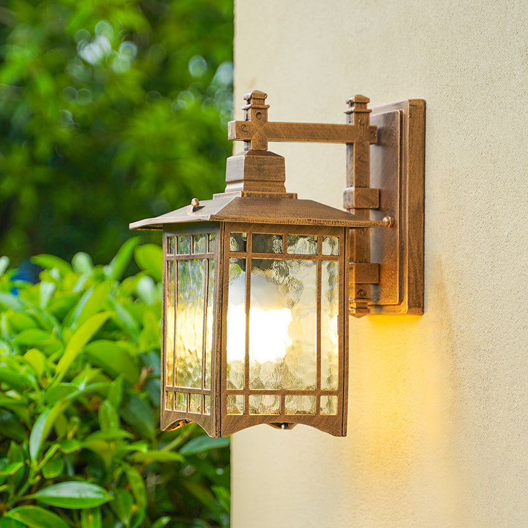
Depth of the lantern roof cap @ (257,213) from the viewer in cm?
97 cm

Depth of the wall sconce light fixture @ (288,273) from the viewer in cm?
100 cm

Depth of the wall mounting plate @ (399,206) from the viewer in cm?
107 cm

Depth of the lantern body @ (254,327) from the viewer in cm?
99 cm

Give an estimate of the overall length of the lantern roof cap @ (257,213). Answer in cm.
20 cm

